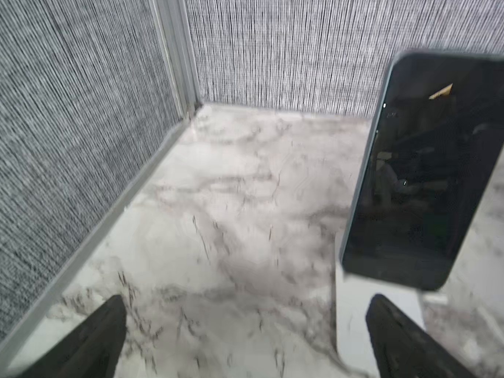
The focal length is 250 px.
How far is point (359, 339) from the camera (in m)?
0.084
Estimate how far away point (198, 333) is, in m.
0.198
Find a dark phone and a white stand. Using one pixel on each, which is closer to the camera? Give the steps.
Dark phone: at (451, 100), depth ≈ 14.0 cm
White stand: at (355, 288), depth ≈ 20.7 cm
Depths: 14.0 < 20.7
Answer: dark phone
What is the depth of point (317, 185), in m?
0.304
